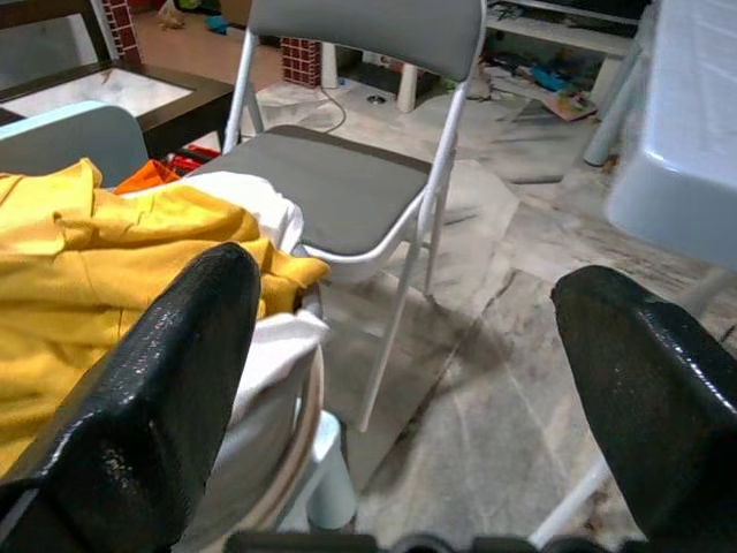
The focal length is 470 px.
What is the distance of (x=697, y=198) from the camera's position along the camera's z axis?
22.5 cm

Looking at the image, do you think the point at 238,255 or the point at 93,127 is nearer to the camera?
the point at 238,255

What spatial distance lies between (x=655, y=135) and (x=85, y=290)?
12.82 inches

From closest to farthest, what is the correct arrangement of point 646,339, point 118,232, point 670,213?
point 646,339 < point 670,213 < point 118,232

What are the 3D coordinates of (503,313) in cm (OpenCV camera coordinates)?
(33.7, 10.3, 118.0)

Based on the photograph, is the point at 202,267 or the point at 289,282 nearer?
the point at 202,267

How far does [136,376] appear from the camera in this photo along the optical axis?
6.2cm

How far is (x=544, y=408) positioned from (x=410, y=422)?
0.948ft

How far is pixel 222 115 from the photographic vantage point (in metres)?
1.015

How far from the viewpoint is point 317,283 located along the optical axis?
37.6 cm

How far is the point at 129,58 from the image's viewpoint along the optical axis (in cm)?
126.2

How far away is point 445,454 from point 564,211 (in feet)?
3.144

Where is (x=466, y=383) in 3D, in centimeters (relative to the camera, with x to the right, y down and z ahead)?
(21.2, 24.0, 102.5)

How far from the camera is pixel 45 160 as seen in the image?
0.451 meters

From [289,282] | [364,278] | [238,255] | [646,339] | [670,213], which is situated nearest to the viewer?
[646,339]

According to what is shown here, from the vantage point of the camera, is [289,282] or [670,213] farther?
[289,282]

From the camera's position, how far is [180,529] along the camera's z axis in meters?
0.072

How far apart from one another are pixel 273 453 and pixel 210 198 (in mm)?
195

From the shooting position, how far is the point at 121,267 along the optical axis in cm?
27.9

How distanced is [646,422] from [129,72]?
1.274 m

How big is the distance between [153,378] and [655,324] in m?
0.075

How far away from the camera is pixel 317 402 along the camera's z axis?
39.2 cm

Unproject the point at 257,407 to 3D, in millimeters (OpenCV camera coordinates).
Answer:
(-68, 81, 283)
